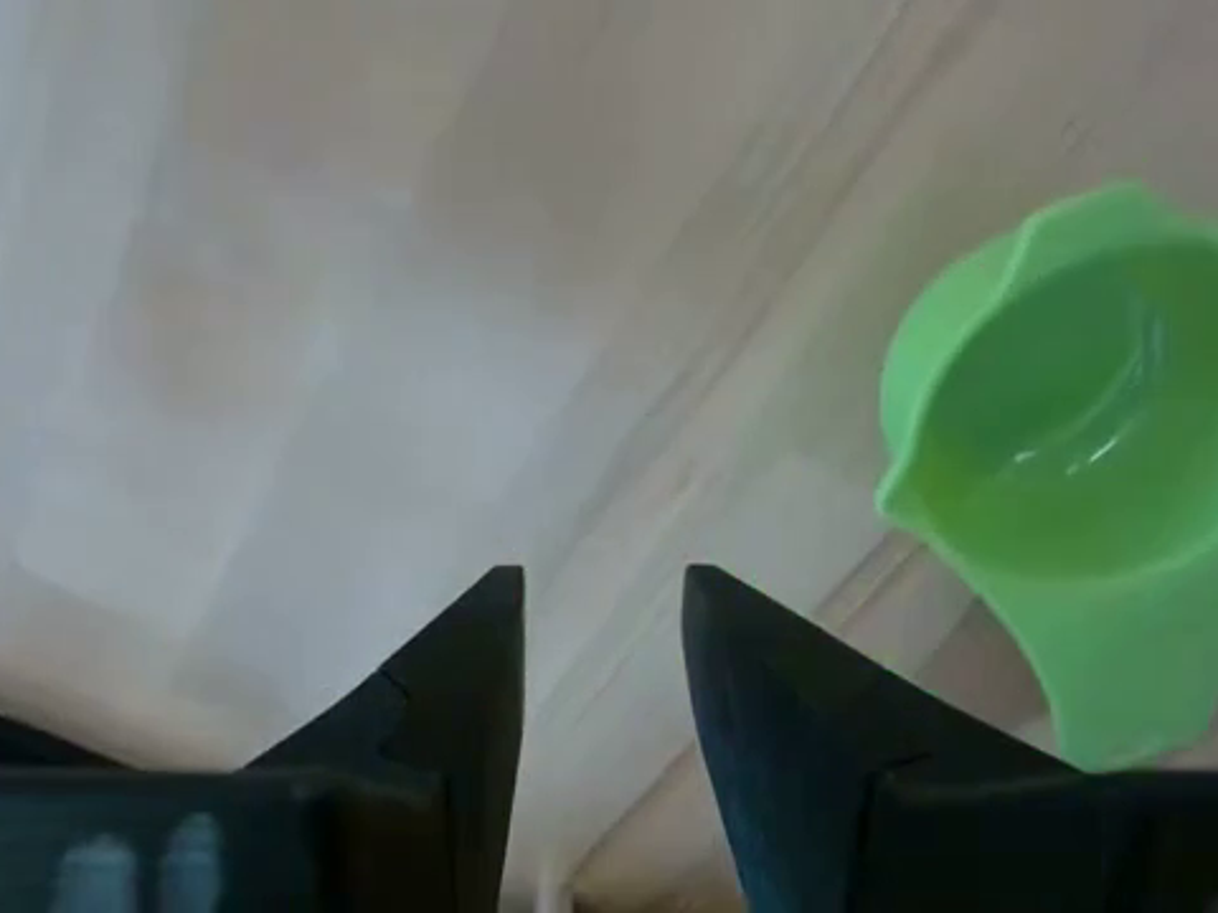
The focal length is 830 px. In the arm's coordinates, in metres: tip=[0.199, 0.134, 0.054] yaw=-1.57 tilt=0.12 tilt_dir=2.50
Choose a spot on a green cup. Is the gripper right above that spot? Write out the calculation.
Green cup: pixel (1105, 457)
Spot straight below the gripper: (612, 415)
Offset right in the image: about 0.096 m
Offset up in the image: about -0.002 m
Image right, in the arm's axes = (cos(yaw), sin(yaw)) = (cos(-1.57), sin(-1.57)) = (0.001, -1.000)
Image up, in the arm's axes = (-sin(yaw), cos(yaw)) = (1.000, 0.001)
Move = offset right * image right + offset up * image up = 0.096 * (0.001, -1.000) + (-0.002) * (1.000, 0.001) = (-0.002, -0.096) m
Goal = tip + move = (0.199, 0.134) + (-0.002, -0.096) = (0.197, 0.038) m
Length of the move = sqrt((-0.002)^2 + (-0.096)^2) = 0.096 m
Lined up (within 0.02 m)? 0.096 >= 0.02, so no
